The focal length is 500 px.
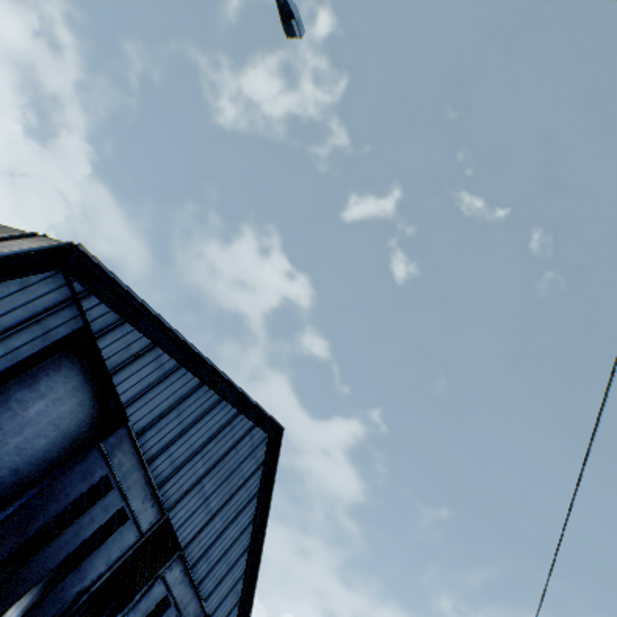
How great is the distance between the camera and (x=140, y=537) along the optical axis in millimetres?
17078

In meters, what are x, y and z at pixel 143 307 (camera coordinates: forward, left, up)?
(15.11, 4.76, -0.01)

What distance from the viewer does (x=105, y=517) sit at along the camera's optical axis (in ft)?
51.4

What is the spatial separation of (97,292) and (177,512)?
365 inches

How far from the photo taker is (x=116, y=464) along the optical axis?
1559cm

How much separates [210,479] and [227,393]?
3571mm

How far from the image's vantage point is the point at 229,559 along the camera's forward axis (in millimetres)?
22196

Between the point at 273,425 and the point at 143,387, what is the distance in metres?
7.94

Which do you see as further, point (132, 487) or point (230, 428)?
point (230, 428)

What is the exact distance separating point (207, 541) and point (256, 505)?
3059mm

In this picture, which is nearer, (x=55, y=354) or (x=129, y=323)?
(x=55, y=354)

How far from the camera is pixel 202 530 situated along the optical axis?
20.1m

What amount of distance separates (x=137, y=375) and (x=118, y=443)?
2140mm

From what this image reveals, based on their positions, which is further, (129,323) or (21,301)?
(129,323)

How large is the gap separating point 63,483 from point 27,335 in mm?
4420

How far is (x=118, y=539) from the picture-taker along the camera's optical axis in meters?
16.3

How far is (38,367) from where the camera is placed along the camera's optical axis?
13.6 m

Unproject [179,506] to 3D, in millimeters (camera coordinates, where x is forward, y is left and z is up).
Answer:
(18613, 4729, -7366)

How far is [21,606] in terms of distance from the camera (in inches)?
1175

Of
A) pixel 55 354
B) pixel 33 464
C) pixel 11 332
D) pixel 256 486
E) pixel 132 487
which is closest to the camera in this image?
pixel 11 332

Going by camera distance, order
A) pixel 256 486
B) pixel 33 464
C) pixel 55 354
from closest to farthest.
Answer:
pixel 55 354, pixel 33 464, pixel 256 486

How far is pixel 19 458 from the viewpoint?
13719 mm

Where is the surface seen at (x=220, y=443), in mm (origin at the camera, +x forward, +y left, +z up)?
(19787, 3420, -5361)
